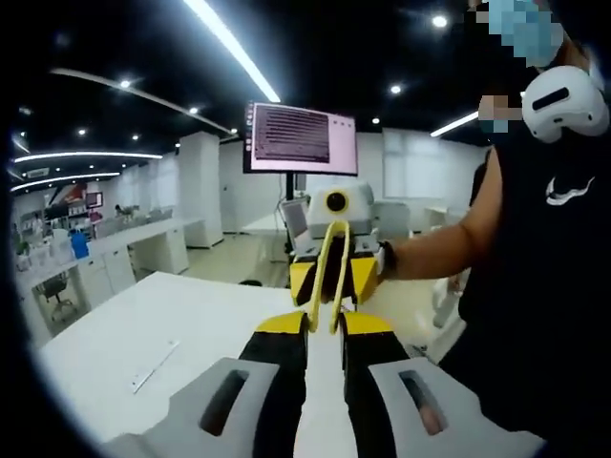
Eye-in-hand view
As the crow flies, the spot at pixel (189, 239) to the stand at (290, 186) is 13 feet.
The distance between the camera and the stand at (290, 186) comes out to 4 feet.
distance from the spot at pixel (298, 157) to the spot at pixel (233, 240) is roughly 14 feet
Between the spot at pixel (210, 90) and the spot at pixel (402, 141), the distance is 14 feet.
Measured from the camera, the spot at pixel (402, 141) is 14 feet away.
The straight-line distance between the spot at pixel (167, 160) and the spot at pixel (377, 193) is 19 feet.
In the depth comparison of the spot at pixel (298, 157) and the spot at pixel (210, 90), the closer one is the spot at pixel (298, 157).
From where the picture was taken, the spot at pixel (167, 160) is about 14 feet away.
